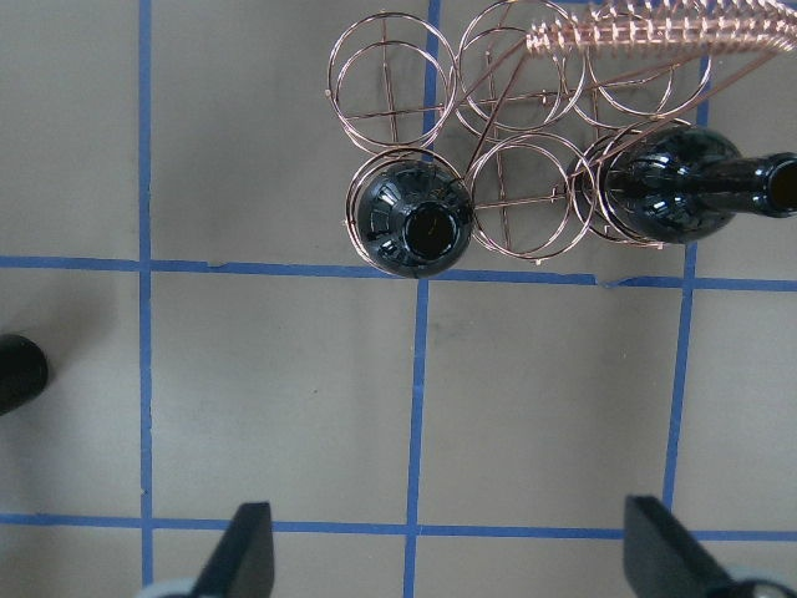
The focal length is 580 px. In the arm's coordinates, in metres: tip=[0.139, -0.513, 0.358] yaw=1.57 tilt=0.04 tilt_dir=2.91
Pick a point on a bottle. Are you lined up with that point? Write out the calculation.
Bottle: pixel (416, 206)
Where the gripper would land: (412, 343)
Gap right in the picture: about -0.003 m
Gap up in the picture: about 0.094 m
Picture right, in the arm's axes = (cos(yaw), sin(yaw)) = (cos(1.57), sin(1.57)) = (0.001, 1.000)
Picture up, in the arm's axes = (-sin(yaw), cos(yaw)) = (-1.000, 0.001)
Move = gap right * picture right + gap up * picture up = -0.003 * (0.001, 1.000) + 0.094 * (-1.000, 0.001) = (-0.094, -0.003) m
Goal = tip + move = (0.139, -0.513) + (-0.094, -0.003) = (0.045, -0.516) m
Distance to move = sqrt((-0.094)^2 + (-0.003)^2) = 0.094 m
Lined up (within 0.02 m)? 0.094 >= 0.02, so no
